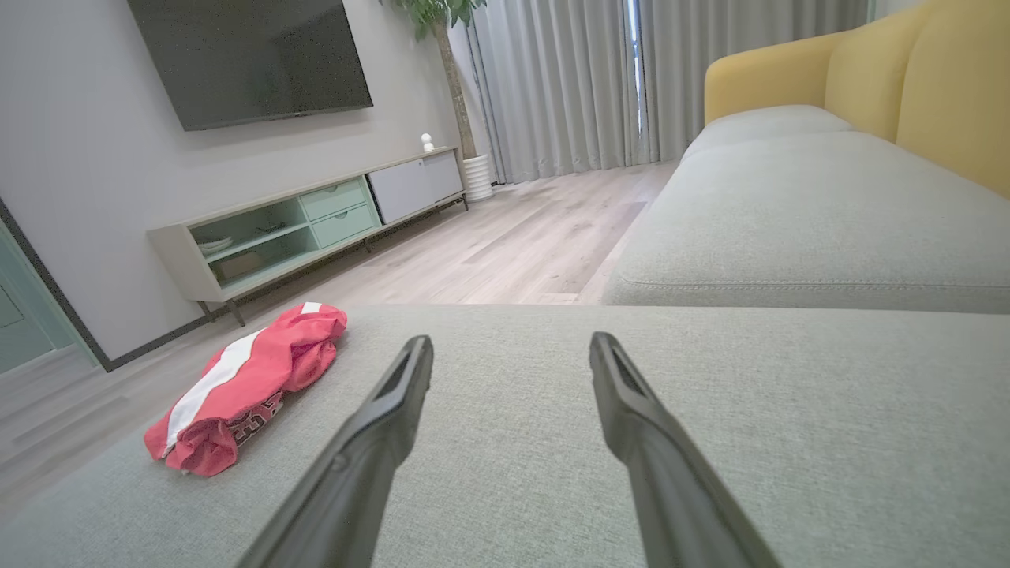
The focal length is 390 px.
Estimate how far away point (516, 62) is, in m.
3.46
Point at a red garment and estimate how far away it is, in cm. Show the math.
Pixel: (274, 361)
Opposite edges: (168, 465), (327, 305)
Apparent size = sqrt((327 - 168)^2 + (465 - 305)^2) = 226 px
Actual size: about 22.4 cm
Depth = focal length * actual size / apparent size = 390 * 22.4 / 226 = 38.7 cm
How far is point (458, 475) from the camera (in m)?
0.25
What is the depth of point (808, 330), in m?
0.31
